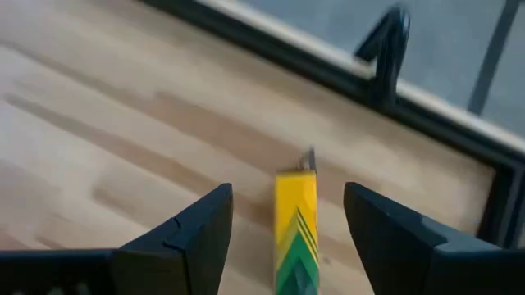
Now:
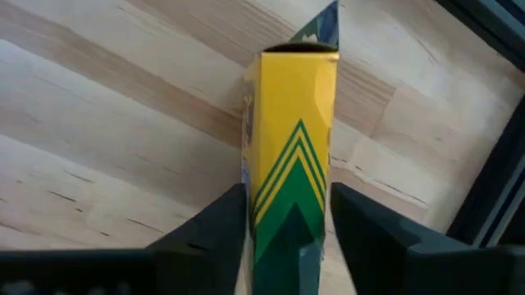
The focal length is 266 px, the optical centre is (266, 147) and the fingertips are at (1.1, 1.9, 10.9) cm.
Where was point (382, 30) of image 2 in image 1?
[364, 148]
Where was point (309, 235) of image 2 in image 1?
[308, 275]
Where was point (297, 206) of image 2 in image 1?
[300, 258]
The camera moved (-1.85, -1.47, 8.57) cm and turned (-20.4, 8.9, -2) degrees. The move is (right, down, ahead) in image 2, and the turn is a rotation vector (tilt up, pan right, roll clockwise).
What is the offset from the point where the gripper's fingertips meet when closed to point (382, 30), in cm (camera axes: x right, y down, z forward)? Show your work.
In image 1: (364, 148)
Lens distortion: small
Corrected for the turn = (364, 148) rotated by (20.4, -8.9, 2) degrees = (325, 54)
Parallax in x = 325 - 382 = -57 px
Pixels from centre = 325 - 266 = 59 px
Depth = (focal length · move right - pixels from centre · move ahead) / parallax = (266 · (-1.85) - 59 · 8.57) / (-57) = (-492.1 - 505.63) / (-57) = -997.73 / (-57) = 17.5 cm
Right of the camera = (x - centre x) · depth / focal length = (382 - 266) · 17.5 / 266 = 7.6 cm
Down from the camera = (y - centre y) · depth / focal length = (30 - 147) · 17.5 / 266 = -7.7 cm
Offset = (right, down, depth) - fingertips = (7.6, -7.7, 17.5) - (1.1, 1.9, 10.9) = (6.5, -9.6, 6.6) cm
Would closing now pinch that exact spot? no
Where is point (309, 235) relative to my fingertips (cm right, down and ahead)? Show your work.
In image 1: (308, 275)
Lens distortion: small
Corrected for the turn = (308, 275) rotated by (20.4, -8.9, 2) degrees = (261, 171)
Parallax in y = 171 - 235 = -64 px
Pixels from centre = 171 - 147 = 24 px
Depth = (focal length · move down - pixels from centre · move ahead) / parallax = (266 · (-1.47) - 24 · 8.57) / (-64) = (-391.02 - 205.68) / (-64) = -596.7 / (-64) = 9.3 cm
Right of the camera = (x - centre x) · depth / focal length = (309 - 266) · 9.3 / 266 = 1.5 cm
Down from the camera = (y - centre y) · depth / focal length = (235 - 147) · 9.3 / 266 = 3.1 cm
Offset = (right, down, depth) - fingertips = (1.5, 3.1, 9.3) - (1.1, 1.9, 10.9) = (0.4, 1.2, -1.6) cm
Would closing now pinch that exact spot? yes
